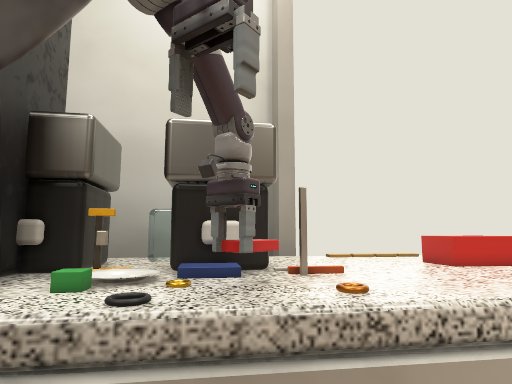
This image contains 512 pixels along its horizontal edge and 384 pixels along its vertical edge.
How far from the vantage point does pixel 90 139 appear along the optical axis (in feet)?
2.723

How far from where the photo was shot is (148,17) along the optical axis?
5.678 ft

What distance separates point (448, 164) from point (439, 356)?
1552 millimetres

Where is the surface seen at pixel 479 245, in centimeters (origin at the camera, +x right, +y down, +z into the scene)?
(67.4, 16.1, 100.5)

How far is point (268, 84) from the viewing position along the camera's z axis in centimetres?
178.9

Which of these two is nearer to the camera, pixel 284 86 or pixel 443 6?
pixel 284 86

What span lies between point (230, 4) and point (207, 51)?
8.3cm

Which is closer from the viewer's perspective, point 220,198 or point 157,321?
point 157,321

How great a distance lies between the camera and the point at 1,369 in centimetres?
39.8

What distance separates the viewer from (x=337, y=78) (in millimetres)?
1723

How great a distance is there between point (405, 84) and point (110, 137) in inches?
59.91

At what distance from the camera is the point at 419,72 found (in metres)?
1.802

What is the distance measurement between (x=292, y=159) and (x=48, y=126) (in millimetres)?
1042

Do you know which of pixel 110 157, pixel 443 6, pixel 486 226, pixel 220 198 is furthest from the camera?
pixel 443 6

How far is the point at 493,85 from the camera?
6.119 ft

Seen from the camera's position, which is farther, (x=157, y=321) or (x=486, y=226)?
(x=486, y=226)

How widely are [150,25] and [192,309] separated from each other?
1.700m

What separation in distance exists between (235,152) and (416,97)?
60.63 inches

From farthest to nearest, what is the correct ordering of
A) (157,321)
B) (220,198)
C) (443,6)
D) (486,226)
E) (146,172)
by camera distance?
(443,6)
(486,226)
(146,172)
(220,198)
(157,321)

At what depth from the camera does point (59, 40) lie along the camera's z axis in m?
0.968

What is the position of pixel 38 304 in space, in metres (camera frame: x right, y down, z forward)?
(-0.305, 0.158, 0.468)

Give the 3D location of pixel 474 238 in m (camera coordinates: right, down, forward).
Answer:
(0.659, 0.140, 1.006)

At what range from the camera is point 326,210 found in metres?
1.630
